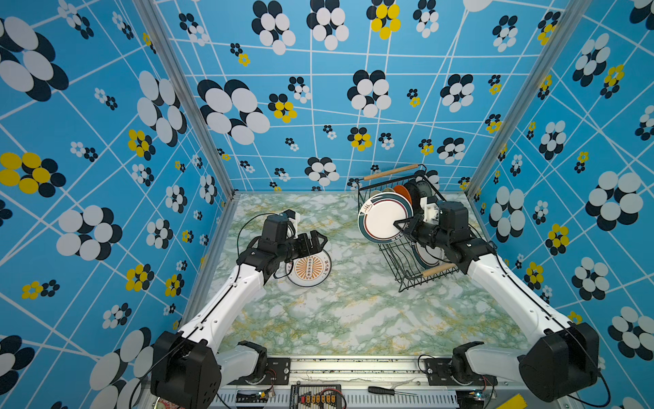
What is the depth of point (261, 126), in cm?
100.4
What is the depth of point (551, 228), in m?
0.796
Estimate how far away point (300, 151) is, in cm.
109.2
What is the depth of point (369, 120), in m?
0.987
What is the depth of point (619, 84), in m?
0.611
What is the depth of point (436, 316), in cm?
86.2
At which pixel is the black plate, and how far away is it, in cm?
(412, 187), 103.9 cm
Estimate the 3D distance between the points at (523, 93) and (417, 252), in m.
0.670
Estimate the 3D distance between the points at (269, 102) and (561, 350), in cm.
101.5
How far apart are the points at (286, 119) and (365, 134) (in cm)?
32.4
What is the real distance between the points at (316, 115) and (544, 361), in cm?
93.7
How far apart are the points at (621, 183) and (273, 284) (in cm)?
103.9
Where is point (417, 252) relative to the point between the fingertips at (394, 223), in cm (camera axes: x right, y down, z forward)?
13.5, 12.0, 19.1
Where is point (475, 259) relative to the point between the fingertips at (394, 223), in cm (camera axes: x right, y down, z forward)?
11.4, 6.9, -25.4
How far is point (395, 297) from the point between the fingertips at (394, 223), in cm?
28.9
